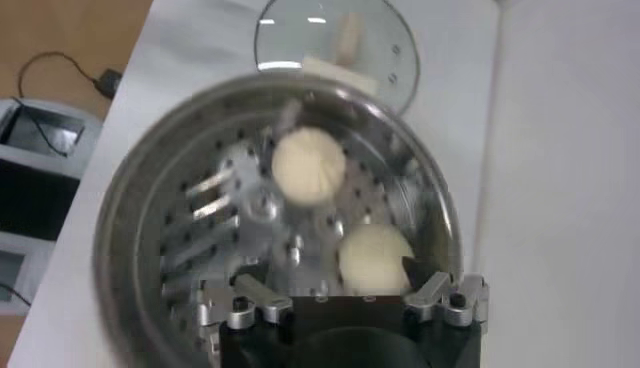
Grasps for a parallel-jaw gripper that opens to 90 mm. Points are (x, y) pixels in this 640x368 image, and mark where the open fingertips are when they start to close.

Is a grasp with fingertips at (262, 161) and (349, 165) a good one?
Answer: Yes

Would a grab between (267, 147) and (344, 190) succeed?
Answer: Yes

